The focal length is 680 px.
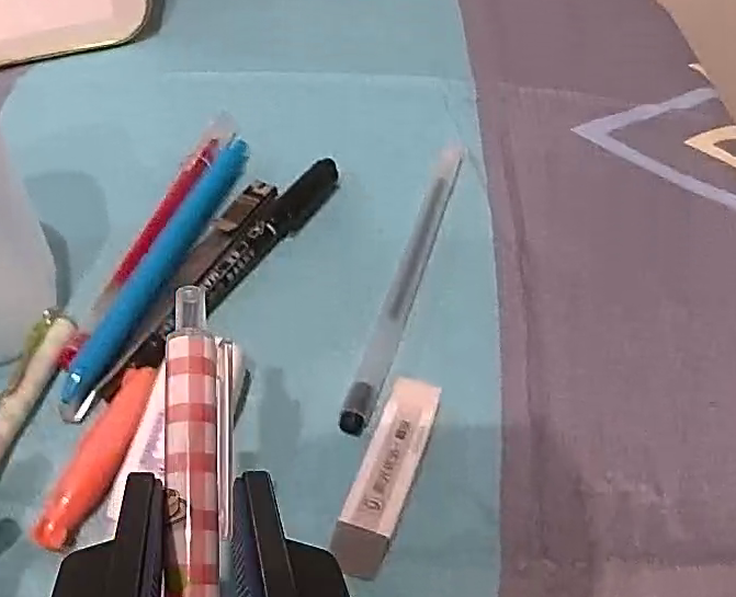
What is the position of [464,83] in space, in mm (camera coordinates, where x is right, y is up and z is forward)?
(55, 112, 343)

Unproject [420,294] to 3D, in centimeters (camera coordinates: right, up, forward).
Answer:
(2.0, 0.2, 25.1)

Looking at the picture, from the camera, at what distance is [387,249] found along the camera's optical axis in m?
0.265

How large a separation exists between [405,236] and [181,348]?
0.504 ft

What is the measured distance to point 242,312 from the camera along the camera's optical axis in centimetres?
24.1

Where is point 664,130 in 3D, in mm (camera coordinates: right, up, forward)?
(161, 87, 328)

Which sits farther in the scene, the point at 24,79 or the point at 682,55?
the point at 682,55

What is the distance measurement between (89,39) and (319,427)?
0.923 ft

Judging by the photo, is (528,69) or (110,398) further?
(528,69)

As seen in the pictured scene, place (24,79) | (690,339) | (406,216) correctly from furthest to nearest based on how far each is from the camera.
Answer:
1. (24,79)
2. (406,216)
3. (690,339)

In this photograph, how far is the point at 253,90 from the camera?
33.2cm

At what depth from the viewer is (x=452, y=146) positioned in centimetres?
30.8

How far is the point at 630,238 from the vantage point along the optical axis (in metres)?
0.277

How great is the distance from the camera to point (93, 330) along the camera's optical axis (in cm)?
22.0

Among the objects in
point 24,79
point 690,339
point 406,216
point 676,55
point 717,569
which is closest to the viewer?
point 717,569

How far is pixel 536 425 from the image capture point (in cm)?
21.7

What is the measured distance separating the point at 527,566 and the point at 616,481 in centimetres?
4.4

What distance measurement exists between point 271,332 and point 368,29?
22.4 cm

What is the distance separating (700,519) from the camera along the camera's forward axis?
196 mm

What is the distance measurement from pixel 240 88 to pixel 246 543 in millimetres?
281

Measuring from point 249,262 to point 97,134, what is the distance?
0.124 metres

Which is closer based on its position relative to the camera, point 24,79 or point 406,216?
point 406,216

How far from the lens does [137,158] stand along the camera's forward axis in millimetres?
295
